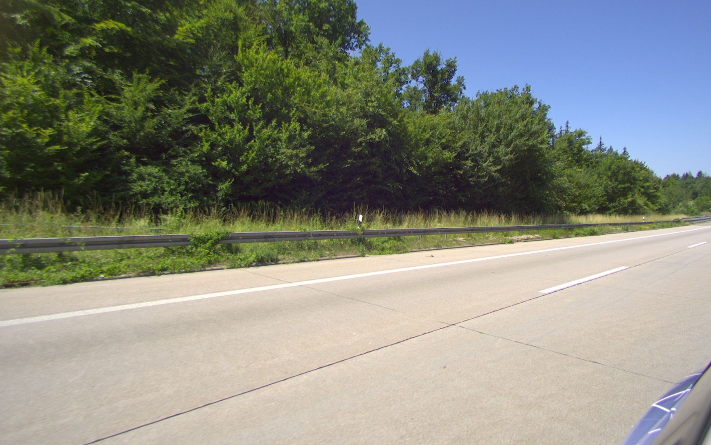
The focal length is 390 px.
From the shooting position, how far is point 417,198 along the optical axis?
917 inches

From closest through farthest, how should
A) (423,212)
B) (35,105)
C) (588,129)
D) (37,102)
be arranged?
1. (35,105)
2. (37,102)
3. (423,212)
4. (588,129)

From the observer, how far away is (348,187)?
770 inches

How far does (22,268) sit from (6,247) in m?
0.52

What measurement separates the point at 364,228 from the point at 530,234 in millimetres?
12534

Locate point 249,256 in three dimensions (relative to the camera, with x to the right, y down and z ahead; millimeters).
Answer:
(-3071, 934, 11186)

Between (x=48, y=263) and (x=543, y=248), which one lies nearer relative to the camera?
(x=48, y=263)

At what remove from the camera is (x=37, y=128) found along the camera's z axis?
1241 centimetres

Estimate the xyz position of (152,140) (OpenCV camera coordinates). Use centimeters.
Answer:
(-833, -324, 1578)

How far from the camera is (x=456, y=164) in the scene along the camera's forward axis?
25.9 m

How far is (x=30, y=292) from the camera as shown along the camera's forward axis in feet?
23.1

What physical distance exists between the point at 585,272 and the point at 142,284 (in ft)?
34.1

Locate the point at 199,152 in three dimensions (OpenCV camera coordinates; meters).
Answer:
(-6.54, -2.81, 16.03)

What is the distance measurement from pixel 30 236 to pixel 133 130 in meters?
7.90

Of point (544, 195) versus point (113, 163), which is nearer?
point (113, 163)

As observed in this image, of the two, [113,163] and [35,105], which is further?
[113,163]

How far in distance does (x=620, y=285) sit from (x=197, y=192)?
46.9 ft

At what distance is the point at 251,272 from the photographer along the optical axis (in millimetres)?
9546

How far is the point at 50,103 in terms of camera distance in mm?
12483

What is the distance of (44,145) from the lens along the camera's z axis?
12.7 metres

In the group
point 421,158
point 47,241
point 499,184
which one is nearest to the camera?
point 47,241

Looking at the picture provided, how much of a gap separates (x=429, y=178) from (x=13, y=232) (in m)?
21.7

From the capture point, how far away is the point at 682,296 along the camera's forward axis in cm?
710
